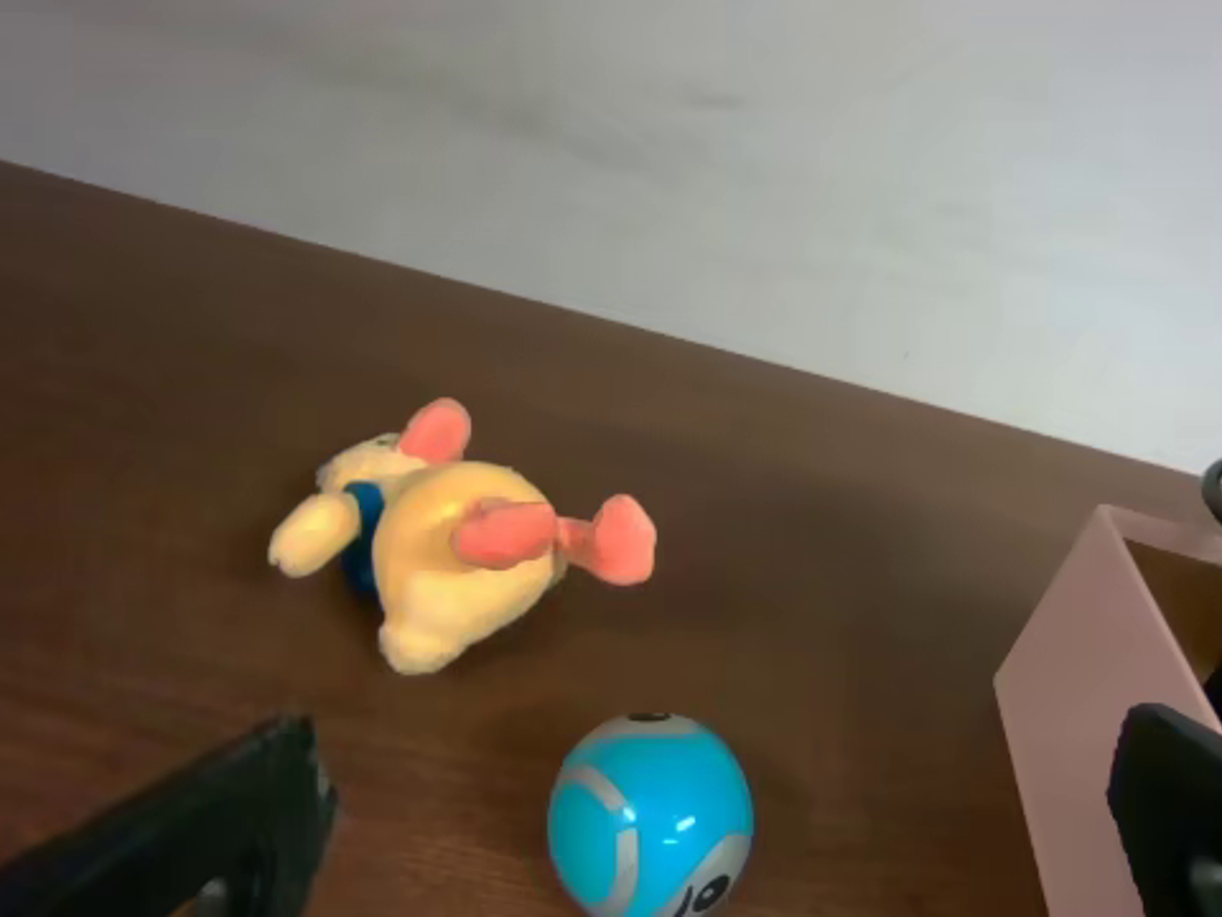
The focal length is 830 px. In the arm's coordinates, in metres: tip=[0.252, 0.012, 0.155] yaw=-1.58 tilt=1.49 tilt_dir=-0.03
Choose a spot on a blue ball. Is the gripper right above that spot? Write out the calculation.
Blue ball: pixel (650, 798)
Where the gripper would land: below the image
Offset right in the image ≈ 0.008 m
Offset up in the image ≈ 0.076 m
Image right, in the arm's axes = (cos(yaw), sin(yaw)) = (cos(-1.58), sin(-1.58)) = (-0.009, -1.000)
Image up, in the arm's axes = (-sin(yaw), cos(yaw)) = (1.000, -0.009)
Move = offset right × image right + offset up × image up = 0.008 × (-0.009, -1.000) + 0.076 × (1.000, -0.009) = (0.076, -0.009) m
New position = tip + move = (0.252, 0.012) + (0.076, -0.009) = (0.328, 0.003) m
Distance to move = √(0.076² + (-0.009)²) = 0.077 m
Lined up (within 0.02 m)? 0.077 ≥ 0.02, so no
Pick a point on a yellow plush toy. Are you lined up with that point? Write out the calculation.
Yellow plush toy: pixel (451, 538)
Where the gripper would land: below the image
Offset right in the image ≈ -0.064 m
Offset up in the image ≈ 0.143 m
Image right, in the arm's axes = (cos(yaw), sin(yaw)) = (cos(-1.58), sin(-1.58)) = (-0.009, -1.000)
Image up, in the arm's axes = (-sin(yaw), cos(yaw)) = (1.000, -0.009)
Move = offset right × image right + offset up × image up = -0.064 × (-0.009, -1.000) + 0.143 × (1.000, -0.009) = (0.144, 0.063) m
New position = tip + move = (0.252, 0.012) + (0.144, 0.063) = (0.396, 0.075) m
Distance to move = √(0.144² + 0.063²) = 0.157 m
Lined up (within 0.02 m)? 0.157 ≥ 0.02, so no
